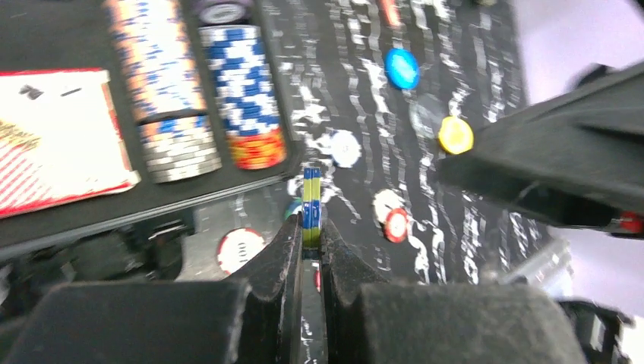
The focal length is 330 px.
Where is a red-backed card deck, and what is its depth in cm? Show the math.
Pixel: (53, 137)
Endpoints: (64, 68), (70, 202)
Size in pixels = √((70 − 64)² + (202 − 68)²) = 134 px
Actual size ≈ 6.8 cm
Depth = focal length × actual size ÷ size in pixels = 330 × 6.8 ÷ 134 = 16.7 cm
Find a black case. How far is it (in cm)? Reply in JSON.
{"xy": [90, 228], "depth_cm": 17.3}
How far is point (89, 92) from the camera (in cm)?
17.1
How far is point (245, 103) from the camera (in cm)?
21.8
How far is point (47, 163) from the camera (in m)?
0.159
